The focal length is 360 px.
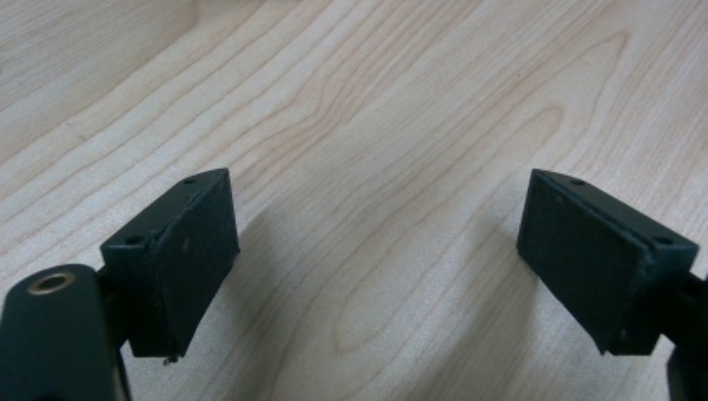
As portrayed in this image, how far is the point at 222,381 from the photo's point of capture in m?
0.09

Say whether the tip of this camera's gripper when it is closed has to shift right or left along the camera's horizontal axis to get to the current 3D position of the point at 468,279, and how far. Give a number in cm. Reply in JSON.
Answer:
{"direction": "right", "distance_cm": 2.1}

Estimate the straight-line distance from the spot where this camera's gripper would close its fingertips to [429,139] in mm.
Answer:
26

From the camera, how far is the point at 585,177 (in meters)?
0.11

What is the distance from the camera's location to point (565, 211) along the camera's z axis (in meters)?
0.08

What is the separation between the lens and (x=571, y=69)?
12.9 cm

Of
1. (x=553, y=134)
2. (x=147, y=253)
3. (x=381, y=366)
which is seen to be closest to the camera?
(x=147, y=253)

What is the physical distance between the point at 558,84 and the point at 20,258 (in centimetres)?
17.5

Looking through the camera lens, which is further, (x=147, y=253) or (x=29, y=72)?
(x=29, y=72)

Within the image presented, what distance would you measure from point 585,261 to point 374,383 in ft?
0.18

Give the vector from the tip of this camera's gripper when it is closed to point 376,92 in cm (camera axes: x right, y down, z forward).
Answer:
(-0.2, -3.9, 1.2)

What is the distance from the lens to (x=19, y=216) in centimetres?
10.4

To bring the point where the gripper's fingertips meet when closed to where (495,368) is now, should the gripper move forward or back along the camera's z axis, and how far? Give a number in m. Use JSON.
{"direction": "back", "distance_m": 0.023}

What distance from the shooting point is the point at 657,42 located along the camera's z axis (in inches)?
5.33

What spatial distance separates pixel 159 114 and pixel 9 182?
1.86 inches

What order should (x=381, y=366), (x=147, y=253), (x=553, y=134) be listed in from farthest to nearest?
1. (x=553, y=134)
2. (x=381, y=366)
3. (x=147, y=253)

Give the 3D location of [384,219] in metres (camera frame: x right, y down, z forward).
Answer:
(0.009, 0.005, 0.105)

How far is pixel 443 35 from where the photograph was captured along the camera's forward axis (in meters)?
0.14

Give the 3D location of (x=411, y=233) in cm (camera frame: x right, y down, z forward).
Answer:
(1.6, 0.9, 10.3)

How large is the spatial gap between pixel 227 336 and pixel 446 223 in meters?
0.07

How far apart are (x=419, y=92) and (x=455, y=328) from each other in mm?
77

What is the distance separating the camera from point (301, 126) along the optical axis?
0.387 feet

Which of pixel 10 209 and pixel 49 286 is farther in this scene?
pixel 10 209

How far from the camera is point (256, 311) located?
94mm

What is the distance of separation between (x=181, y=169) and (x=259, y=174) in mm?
24

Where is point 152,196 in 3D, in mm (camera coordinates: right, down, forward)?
(-60, -1, 107)

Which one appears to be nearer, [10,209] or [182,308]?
[182,308]
